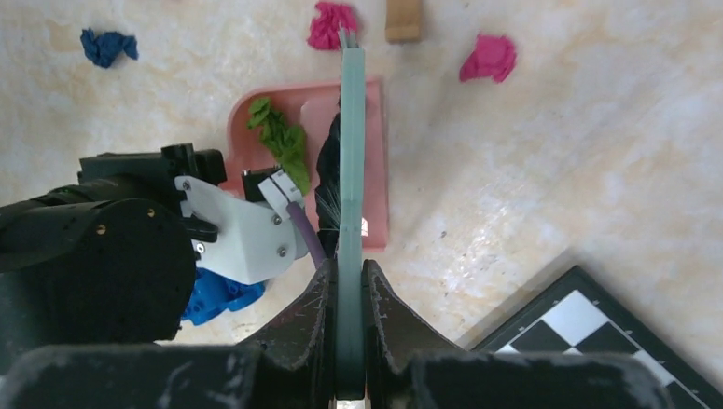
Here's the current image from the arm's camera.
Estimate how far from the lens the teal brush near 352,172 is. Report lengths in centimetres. 15.8 centimetres.
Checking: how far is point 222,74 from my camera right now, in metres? 0.358 metres.
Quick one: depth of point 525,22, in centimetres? 29.4 centimetres.
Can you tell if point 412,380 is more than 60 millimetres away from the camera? No.
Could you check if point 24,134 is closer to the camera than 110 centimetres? Yes.
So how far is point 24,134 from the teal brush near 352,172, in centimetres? 44.5 centimetres.
